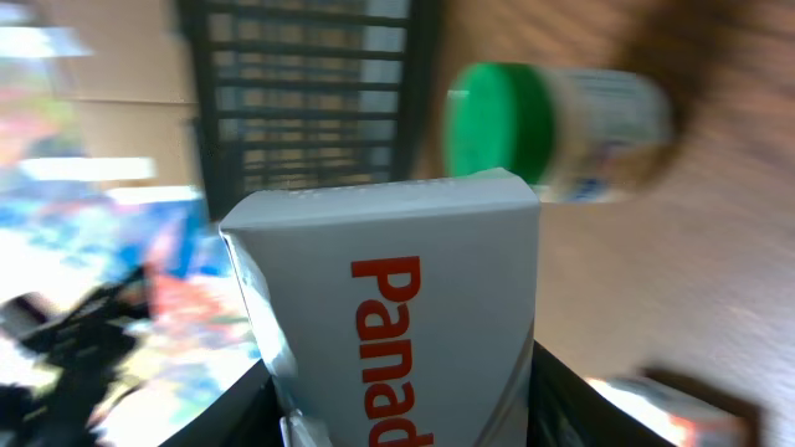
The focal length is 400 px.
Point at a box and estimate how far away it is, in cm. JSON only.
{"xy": [385, 268], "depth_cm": 6.7}
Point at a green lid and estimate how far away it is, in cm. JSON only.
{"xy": [501, 112], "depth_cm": 16.6}
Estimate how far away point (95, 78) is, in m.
0.77
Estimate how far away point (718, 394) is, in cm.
16.3
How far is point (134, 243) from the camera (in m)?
0.98
